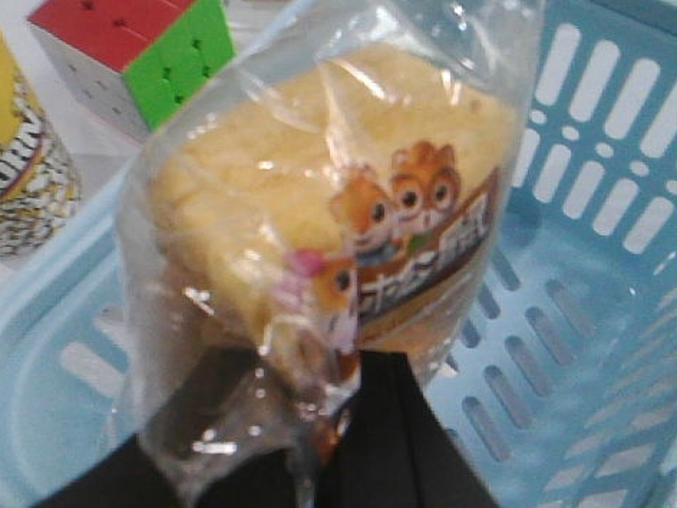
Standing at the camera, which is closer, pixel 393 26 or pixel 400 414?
pixel 400 414

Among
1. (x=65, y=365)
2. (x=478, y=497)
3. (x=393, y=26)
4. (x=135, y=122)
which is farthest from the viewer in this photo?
(x=135, y=122)

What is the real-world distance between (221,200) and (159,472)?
0.043m

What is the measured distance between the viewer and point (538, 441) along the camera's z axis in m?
0.383

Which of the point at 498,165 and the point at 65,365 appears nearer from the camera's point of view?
the point at 498,165

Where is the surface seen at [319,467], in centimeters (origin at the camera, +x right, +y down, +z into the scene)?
(-0.3, 2.7, 9.1)

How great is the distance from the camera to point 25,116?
0.388 m

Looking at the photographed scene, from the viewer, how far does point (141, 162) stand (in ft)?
0.408

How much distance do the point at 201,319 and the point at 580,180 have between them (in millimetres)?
331

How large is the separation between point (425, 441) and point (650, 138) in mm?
295

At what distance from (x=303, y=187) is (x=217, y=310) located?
25 mm

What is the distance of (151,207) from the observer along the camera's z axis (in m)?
0.114

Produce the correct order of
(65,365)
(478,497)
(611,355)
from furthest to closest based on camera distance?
(611,355), (65,365), (478,497)

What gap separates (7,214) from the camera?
0.419 meters

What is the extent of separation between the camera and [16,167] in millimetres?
395

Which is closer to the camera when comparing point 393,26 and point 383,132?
point 383,132

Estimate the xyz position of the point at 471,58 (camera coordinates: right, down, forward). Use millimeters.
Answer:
(28, -41, 149)

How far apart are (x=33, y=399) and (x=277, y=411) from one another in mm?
195

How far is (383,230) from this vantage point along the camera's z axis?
118mm

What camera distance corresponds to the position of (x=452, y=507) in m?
0.079

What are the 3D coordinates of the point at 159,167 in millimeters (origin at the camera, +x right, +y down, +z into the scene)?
(-30, -15, 117)

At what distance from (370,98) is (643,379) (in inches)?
9.59

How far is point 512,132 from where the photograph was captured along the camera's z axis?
14.4 centimetres
